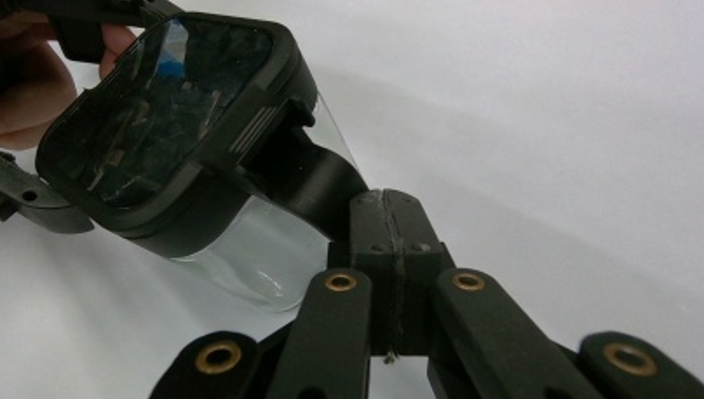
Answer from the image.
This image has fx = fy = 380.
Question: Give me the depth of point (525, 220). Reply in plain English.
Answer: Roughly 5.9 inches.

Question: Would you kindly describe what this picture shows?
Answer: A black robotic gripper is at a clear container with a dark top, above a plain whitish surface, with part of a hand visible at the upper left.

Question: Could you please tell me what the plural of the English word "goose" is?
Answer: The plural of "goose" is "geese".

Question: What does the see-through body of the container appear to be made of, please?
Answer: It appears to be made of clear glass or plastic.

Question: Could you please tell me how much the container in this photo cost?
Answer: Sorry, the photo can't show its price.

